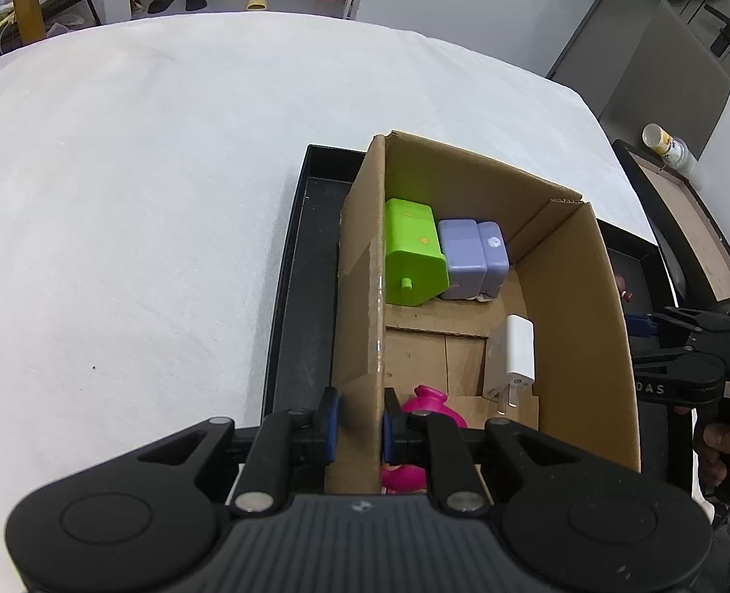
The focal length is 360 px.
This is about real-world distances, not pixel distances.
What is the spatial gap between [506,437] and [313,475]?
0.433 ft

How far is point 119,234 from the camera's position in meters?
0.232

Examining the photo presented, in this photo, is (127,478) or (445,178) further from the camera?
(445,178)

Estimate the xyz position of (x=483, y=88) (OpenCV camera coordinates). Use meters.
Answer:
(0.175, -0.310, 0.452)

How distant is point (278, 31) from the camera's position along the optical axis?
0.420 meters

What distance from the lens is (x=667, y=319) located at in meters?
0.225

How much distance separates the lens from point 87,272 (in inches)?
8.39

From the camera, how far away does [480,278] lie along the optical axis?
23.3 cm

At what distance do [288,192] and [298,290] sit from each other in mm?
93

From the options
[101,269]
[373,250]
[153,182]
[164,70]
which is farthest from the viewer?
[164,70]

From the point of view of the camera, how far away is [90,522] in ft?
0.133

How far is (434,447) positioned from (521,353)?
0.500ft

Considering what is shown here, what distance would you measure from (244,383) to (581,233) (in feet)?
0.796

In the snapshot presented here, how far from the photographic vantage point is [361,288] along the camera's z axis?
0.519ft

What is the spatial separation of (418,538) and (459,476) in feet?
0.078

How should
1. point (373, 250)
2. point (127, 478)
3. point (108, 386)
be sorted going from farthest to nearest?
point (108, 386), point (373, 250), point (127, 478)

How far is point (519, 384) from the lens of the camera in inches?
8.10

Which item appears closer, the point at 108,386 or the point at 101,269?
the point at 108,386

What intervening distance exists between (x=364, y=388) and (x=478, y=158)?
152mm

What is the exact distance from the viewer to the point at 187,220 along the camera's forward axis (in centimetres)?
25.1

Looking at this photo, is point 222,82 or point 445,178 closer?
point 445,178

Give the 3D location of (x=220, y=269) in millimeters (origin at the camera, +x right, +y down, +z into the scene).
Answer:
(-101, -19, 240)

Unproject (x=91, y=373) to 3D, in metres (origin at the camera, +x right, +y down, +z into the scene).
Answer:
(-0.181, 0.049, 0.184)
